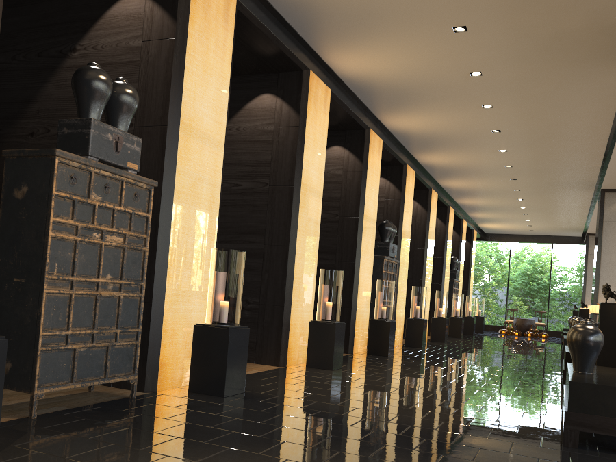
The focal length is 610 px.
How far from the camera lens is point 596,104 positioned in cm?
985

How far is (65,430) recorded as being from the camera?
3.89 metres

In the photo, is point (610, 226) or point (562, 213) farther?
point (562, 213)

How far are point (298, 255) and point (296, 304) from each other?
0.70 meters

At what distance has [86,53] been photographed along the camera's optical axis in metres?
6.26

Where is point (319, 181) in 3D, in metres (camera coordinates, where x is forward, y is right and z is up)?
(9.16, 0.17, 0.74)

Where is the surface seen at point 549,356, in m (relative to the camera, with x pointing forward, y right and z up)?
(14.37, 5.76, -2.99)

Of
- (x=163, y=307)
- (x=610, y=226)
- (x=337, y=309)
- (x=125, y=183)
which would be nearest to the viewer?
(x=125, y=183)

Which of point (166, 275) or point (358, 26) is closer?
point (166, 275)

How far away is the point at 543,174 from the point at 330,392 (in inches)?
421

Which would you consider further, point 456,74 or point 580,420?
point 456,74

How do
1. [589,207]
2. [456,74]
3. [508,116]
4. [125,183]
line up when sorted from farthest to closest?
[589,207] → [508,116] → [456,74] → [125,183]

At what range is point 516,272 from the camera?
38175mm

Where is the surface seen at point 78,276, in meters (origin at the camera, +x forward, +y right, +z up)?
(4.57, -1.75, -0.35)

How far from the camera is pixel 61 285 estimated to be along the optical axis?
14.5 ft

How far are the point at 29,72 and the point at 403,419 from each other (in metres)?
5.22

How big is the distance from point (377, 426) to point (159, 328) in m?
2.22

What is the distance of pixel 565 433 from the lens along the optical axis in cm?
467

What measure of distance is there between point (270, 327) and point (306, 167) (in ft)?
7.63

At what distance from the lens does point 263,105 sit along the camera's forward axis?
28.9ft

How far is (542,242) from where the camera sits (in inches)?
1049

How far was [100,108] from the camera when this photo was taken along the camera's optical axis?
15.8ft

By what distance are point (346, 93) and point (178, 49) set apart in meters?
4.68
